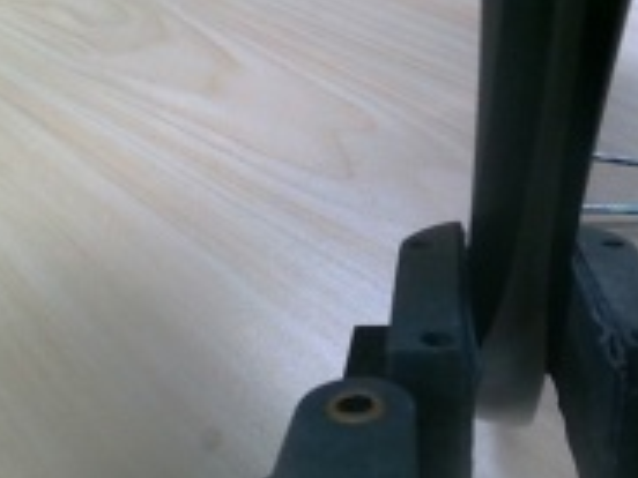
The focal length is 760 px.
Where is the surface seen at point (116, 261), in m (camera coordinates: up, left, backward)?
(-0.007, 0.063, -0.254)

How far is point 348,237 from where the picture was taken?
9.06 inches

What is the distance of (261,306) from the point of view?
223mm

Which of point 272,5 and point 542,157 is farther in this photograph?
point 272,5

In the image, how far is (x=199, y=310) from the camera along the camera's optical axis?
230 millimetres

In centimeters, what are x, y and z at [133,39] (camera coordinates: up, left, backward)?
(8.5, 7.7, -34.0)

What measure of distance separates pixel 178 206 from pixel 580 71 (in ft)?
0.682

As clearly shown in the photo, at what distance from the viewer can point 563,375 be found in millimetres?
92

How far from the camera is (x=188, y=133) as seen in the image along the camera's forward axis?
0.287 meters

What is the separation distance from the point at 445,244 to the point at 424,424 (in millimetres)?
36

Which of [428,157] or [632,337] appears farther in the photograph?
[428,157]

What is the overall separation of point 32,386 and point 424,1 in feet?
0.646

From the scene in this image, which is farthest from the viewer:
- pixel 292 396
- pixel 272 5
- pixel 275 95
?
pixel 272 5

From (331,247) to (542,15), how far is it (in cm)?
16.8

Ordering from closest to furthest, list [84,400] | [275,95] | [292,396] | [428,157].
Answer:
[292,396]
[84,400]
[428,157]
[275,95]

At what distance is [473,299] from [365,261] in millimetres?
132

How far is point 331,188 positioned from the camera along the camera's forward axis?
246 millimetres

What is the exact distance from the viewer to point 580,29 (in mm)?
64

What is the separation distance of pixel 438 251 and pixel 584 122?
3.7 centimetres

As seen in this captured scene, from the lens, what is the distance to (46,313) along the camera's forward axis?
0.248 metres

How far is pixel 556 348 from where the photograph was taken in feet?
0.308

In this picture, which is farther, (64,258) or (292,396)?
(64,258)

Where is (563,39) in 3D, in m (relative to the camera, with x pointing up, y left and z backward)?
(0.018, -0.022, -0.065)
